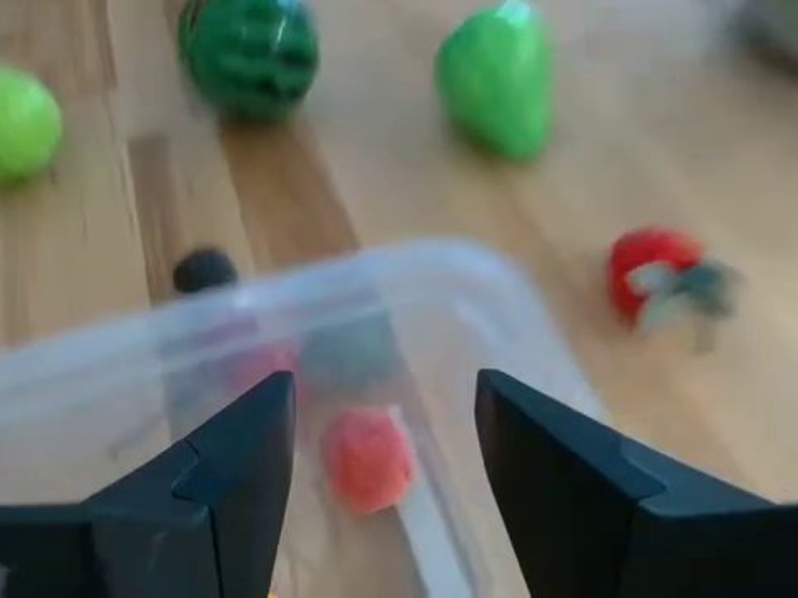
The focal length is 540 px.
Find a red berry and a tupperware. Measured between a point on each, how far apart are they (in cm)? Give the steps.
Red berry: at (366, 460), depth: about 16.4 cm
Tupperware: at (497, 316), depth: about 20.3 cm
Offset across the image: about 6.7 cm
Depth offset = 20.3 - 16.4 = 3.9 cm
Straight-line distance = sqrt(offset across the image^2 + depth offset^2) = sqrt(6.7^2 + 3.9^2) = 7.8 cm
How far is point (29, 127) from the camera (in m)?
0.233
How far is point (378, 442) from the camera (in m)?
0.167
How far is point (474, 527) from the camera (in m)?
0.168
